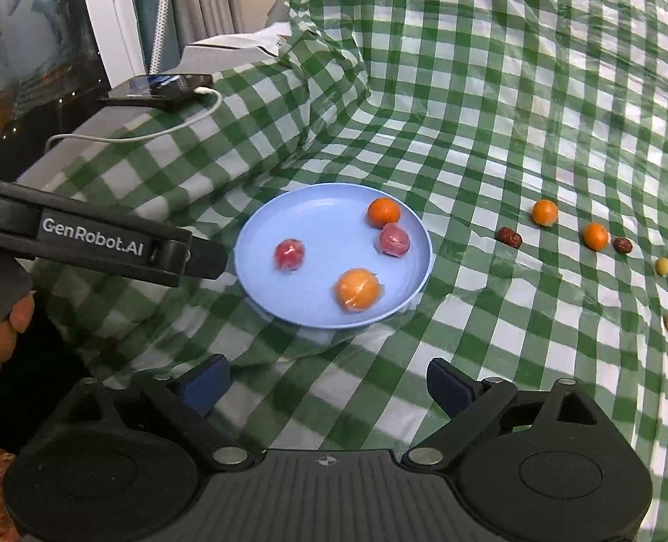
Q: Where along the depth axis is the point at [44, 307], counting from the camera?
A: The depth of the point at [44, 307] is 205 millimeters.
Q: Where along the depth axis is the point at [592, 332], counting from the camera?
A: The depth of the point at [592, 332] is 267 millimeters.
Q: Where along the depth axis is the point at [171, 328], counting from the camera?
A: The depth of the point at [171, 328] is 268 millimeters.
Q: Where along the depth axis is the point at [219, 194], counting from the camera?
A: The depth of the point at [219, 194] is 356 millimeters.
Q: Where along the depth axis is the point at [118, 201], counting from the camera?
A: The depth of the point at [118, 201] is 261 millimeters.
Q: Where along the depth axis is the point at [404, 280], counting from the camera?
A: The depth of the point at [404, 280] is 315 millimeters.
